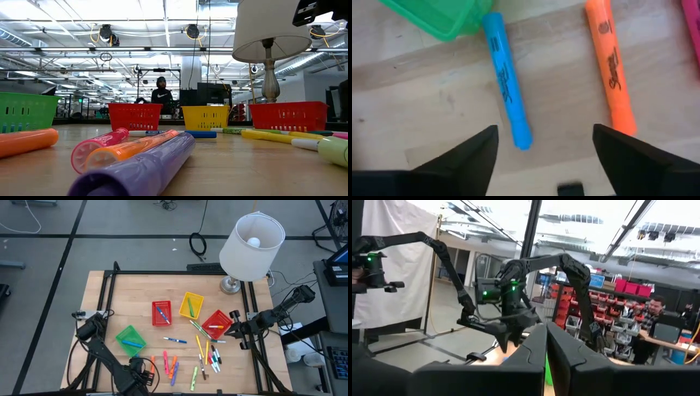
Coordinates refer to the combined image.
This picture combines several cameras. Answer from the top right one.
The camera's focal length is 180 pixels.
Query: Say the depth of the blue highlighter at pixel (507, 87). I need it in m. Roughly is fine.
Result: Roughly 0.16 m.
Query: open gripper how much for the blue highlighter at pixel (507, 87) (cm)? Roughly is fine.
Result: Roughly 2 cm.
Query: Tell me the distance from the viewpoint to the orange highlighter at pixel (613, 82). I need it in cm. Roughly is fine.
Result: Roughly 15 cm.
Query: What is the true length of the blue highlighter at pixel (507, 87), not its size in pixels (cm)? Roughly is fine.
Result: Roughly 12 cm.
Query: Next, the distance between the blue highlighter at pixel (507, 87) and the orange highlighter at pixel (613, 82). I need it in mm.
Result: Roughly 90 mm.
